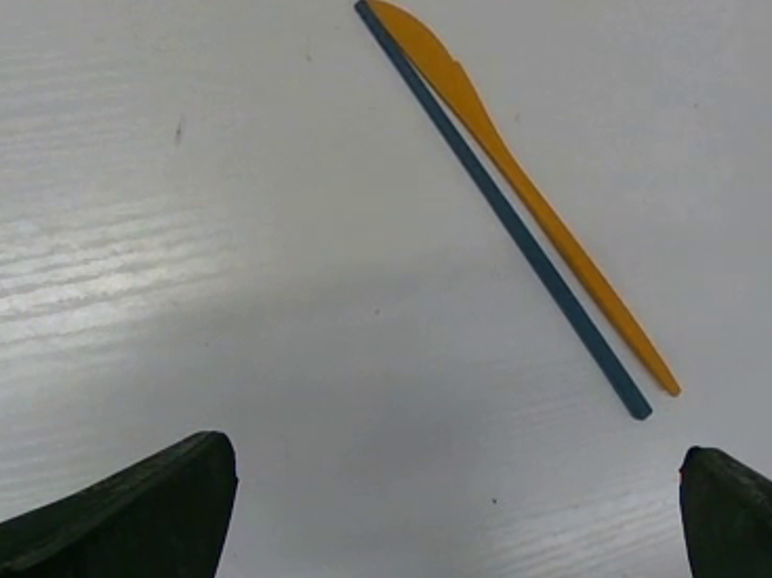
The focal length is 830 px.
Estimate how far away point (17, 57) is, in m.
0.248
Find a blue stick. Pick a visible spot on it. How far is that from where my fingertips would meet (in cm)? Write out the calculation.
Where the fingertips would meet: pixel (452, 457), depth ≈ 14.9 cm
Blue stick: pixel (539, 261), depth ≈ 31.1 cm
Forward = object depth − fingertip depth = 31.1 − 14.9 = 16.2 cm
Right of the fingertips ≈ 2.6 cm
Down from the fingertips ≈ -5.6 cm
Straight-line distance = √(forward² + right² + down²) = √(16.2² + 2.6² + (-5.6)²) = 17.3 cm
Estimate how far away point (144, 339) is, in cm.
26.5
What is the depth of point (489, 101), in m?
0.302
